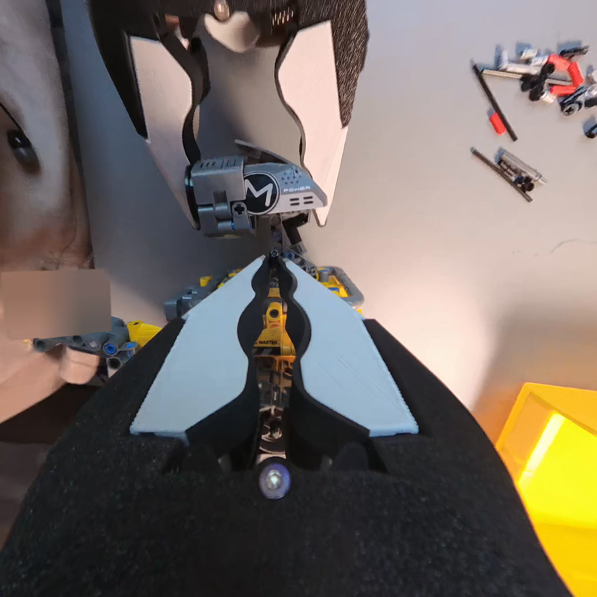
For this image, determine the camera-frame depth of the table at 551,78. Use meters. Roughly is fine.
0.22 meters from the camera.

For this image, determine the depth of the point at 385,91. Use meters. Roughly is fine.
0.22 meters from the camera.

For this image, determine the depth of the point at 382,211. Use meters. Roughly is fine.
0.25 meters from the camera.

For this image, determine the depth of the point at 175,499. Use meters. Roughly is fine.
0.05 meters from the camera.

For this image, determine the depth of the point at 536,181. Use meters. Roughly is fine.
0.25 meters from the camera.

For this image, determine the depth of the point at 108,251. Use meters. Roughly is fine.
0.25 meters from the camera.

